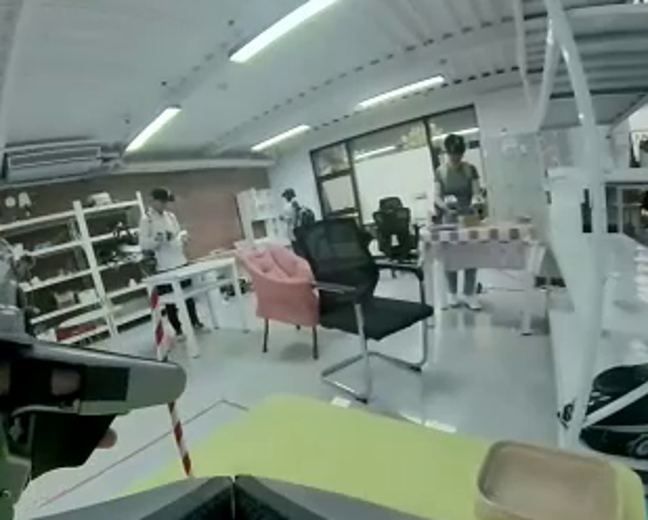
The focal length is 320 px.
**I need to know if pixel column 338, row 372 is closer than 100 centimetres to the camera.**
nope

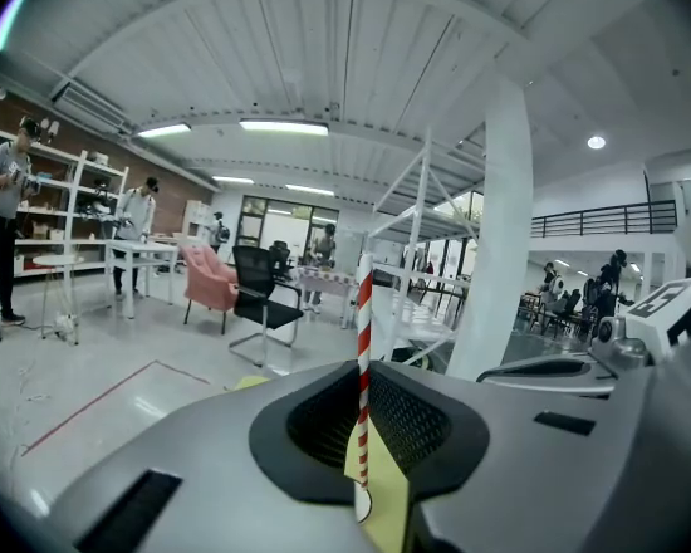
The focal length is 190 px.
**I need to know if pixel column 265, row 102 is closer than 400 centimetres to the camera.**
yep

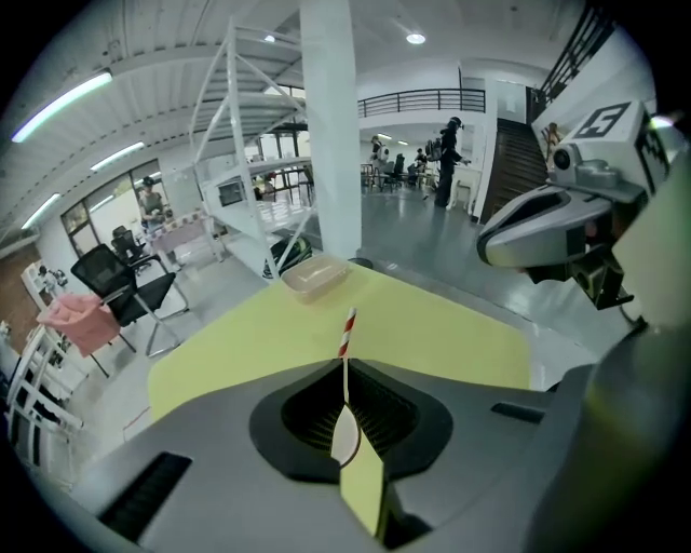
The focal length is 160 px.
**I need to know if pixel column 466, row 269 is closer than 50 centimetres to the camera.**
nope

